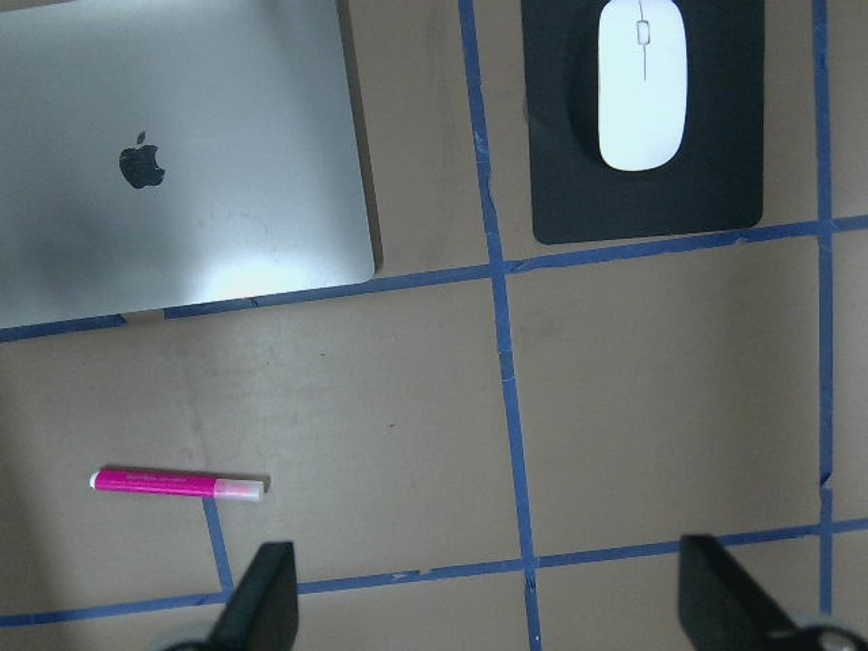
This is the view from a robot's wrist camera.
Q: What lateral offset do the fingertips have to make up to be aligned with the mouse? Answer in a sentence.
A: For the fingers to line up with the mouse, the hand should shift 0.123 meters right.
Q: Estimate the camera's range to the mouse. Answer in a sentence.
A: The range from the camera to the mouse is 0.417 meters.
